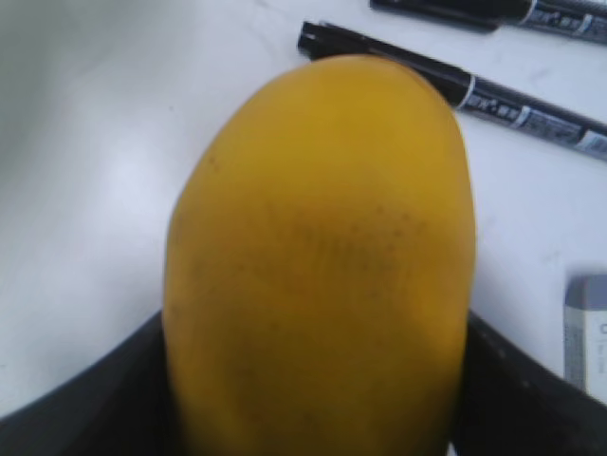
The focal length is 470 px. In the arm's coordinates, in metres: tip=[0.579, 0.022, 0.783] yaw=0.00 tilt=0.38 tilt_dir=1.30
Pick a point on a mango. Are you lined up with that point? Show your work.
Mango: pixel (323, 256)
Going straight down, the gripper lands at: (311, 334)
Offset right in the image ≈ -0.004 m
Offset up in the image ≈ 0.025 m
Image right, in the arm's axes = (cos(yaw), sin(yaw)) = (cos(0.00), sin(0.00)) = (1.000, 0.000)
Image up, in the arm's axes = (-sin(yaw), cos(yaw)) = (0.000, 1.000)
Move = offset right × image right + offset up × image up = -0.004 × (1.000, 0.000) + 0.025 × (0.000, 1.000) = (-0.004, 0.025) m
Target = tip + move = (0.579, 0.022) + (-0.004, 0.025) = (0.575, 0.047) m
Distance to move = √((-0.004)² + 0.025²) = 0.025 m
Lined up (within 0.02 m)? 0.025 ≥ 0.02, so no
